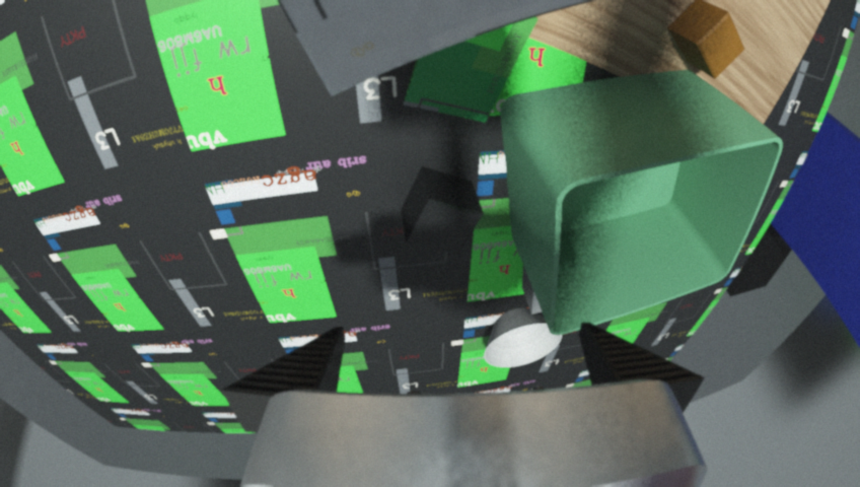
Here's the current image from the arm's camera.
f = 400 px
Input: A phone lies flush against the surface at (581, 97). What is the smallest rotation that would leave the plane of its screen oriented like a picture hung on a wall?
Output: approx. 0 deg
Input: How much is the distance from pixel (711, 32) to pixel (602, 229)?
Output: approx. 18.8 cm
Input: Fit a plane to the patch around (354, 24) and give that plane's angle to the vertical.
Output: approx. 90 deg
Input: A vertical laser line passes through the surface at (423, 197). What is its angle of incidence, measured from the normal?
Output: approx. 90 deg
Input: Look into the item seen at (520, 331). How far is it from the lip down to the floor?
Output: approx. 3.1 cm
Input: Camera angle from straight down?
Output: approx. 45 deg
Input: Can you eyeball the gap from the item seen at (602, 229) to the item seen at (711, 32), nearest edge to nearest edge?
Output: approx. 0.8 cm
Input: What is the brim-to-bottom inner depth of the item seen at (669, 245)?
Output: approx. 9.3 cm
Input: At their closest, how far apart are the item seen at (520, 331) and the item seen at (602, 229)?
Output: approx. 8.1 cm
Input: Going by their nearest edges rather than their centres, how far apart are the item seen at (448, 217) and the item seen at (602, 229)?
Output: approx. 2.6 cm
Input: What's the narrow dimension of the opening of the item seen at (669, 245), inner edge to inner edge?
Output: approx. 13.2 cm
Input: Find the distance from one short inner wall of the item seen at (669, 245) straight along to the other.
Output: approx. 15.6 cm
